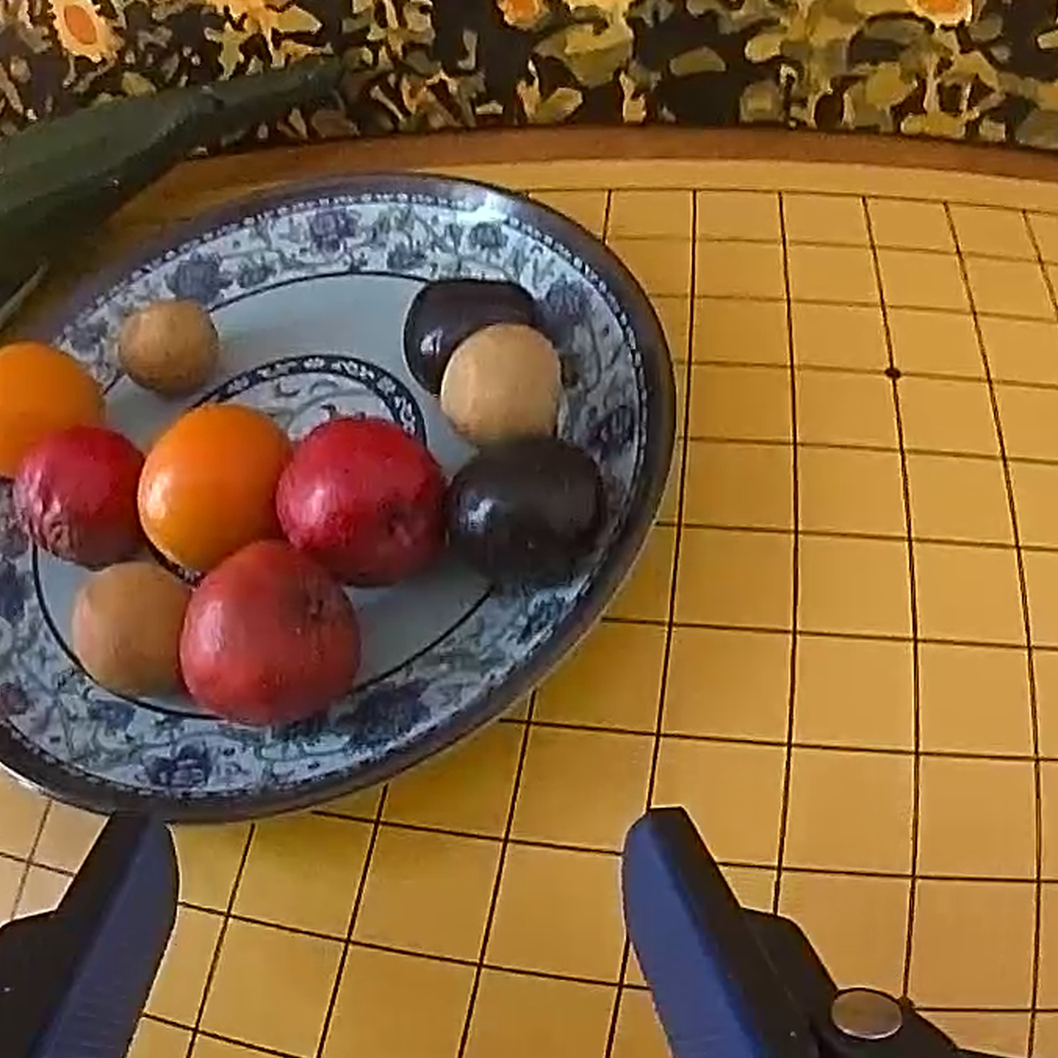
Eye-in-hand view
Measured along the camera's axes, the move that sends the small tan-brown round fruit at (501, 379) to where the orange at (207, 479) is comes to 56 millimeters to the left, 17 millimeters down and 8 millimeters forward.
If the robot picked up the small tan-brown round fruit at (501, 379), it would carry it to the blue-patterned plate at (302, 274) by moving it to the left in the frame.
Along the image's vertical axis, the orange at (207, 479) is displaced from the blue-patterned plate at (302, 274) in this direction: down.
